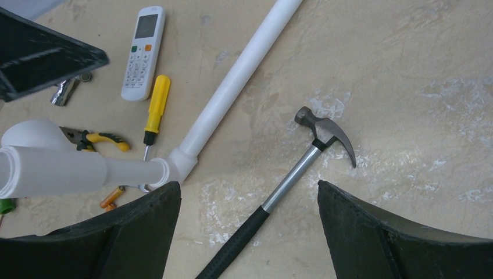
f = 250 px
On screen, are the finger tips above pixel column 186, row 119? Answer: No.
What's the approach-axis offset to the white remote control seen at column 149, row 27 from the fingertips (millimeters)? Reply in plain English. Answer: 286 millimetres in the pointing direction.
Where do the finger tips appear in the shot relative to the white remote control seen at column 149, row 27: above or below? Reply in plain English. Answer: The finger tips appear below the white remote control seen at column 149, row 27 in the shot.
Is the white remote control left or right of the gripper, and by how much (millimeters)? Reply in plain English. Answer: I'd say 144 millimetres left.
